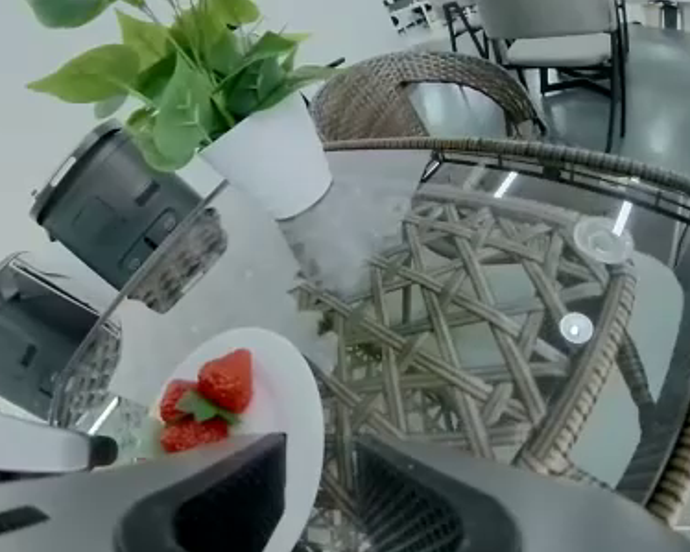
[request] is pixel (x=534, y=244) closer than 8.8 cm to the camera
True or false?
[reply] false
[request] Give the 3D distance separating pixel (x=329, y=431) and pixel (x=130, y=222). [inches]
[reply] 49 in
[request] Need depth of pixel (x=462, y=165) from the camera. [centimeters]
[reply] 21 cm
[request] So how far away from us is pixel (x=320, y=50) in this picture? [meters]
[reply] 1.55 m
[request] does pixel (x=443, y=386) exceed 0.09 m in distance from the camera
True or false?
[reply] true
